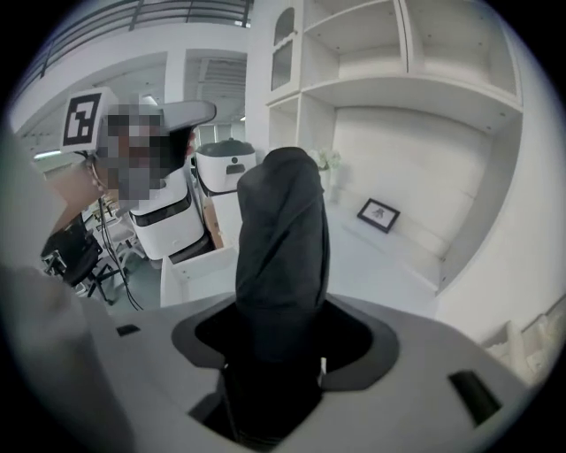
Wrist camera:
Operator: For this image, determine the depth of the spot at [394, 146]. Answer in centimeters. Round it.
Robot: 40 cm
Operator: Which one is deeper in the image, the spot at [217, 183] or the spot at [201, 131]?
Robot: the spot at [201, 131]
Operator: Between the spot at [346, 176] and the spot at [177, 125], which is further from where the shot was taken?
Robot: the spot at [346, 176]
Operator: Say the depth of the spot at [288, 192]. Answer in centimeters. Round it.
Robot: 9 cm
